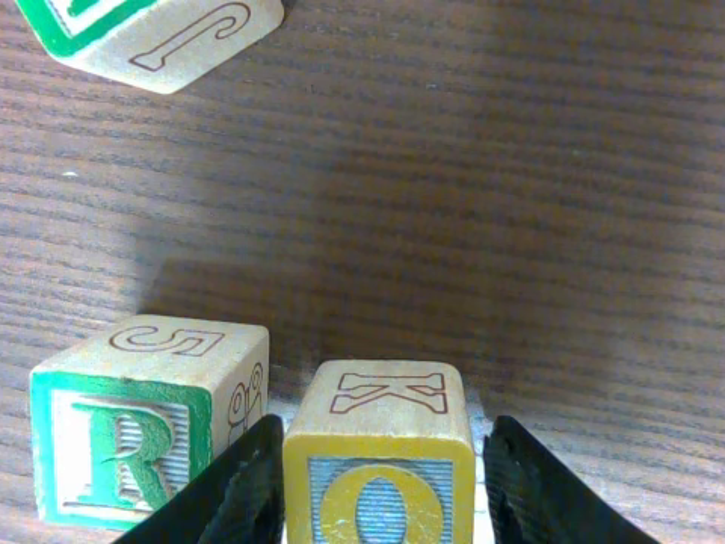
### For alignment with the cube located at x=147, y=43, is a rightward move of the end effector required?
no

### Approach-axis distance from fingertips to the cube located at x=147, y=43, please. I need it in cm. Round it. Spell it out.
one centimetre

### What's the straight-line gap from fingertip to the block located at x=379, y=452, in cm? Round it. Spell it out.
two centimetres

